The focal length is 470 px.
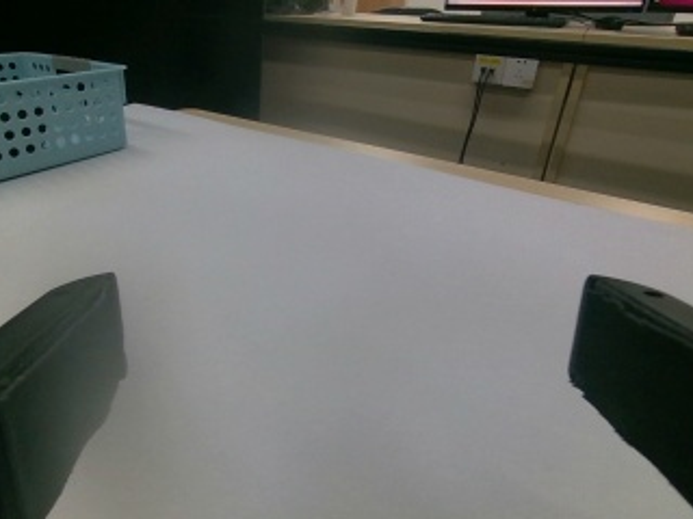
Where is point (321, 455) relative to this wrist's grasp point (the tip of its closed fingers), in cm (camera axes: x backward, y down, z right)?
(-7.1, 7.0, -0.8)

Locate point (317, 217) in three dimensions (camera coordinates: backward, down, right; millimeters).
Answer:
(-370, -33, -24)

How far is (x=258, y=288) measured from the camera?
0.911 feet

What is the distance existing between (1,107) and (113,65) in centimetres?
12.3

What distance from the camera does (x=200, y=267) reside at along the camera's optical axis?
29.5cm

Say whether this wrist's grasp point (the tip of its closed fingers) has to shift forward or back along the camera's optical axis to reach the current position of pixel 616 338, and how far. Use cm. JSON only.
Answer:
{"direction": "back", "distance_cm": 2.9}

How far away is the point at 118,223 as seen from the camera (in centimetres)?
33.9

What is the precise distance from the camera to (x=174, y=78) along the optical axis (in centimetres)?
115.2

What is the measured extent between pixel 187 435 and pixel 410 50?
58.66 inches

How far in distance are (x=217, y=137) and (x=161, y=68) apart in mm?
719

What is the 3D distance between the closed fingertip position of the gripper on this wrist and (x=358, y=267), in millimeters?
196

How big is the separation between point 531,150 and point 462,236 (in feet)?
3.951

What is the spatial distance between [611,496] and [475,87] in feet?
4.606

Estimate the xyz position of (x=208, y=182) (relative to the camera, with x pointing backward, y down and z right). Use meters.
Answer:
(-0.419, -0.070, -0.126)

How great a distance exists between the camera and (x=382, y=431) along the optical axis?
0.642 feet

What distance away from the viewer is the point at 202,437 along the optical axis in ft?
0.605

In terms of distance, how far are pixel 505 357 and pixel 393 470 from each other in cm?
9.2

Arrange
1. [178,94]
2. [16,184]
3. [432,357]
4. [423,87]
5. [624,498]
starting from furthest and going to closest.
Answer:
[423,87] > [178,94] > [16,184] > [432,357] > [624,498]

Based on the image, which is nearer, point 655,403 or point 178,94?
point 655,403

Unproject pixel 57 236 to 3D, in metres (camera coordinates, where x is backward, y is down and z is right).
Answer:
(-0.316, -0.016, -0.205)

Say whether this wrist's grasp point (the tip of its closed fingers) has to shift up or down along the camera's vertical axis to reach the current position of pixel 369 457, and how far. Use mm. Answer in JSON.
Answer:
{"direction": "down", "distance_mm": 71}

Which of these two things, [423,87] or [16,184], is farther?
[423,87]

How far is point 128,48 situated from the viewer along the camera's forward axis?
1.010m

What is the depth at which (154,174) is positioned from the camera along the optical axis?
0.429 metres

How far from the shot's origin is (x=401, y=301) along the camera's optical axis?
27.8 cm

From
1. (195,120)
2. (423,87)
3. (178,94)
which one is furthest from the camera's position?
(423,87)

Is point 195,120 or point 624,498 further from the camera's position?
point 195,120
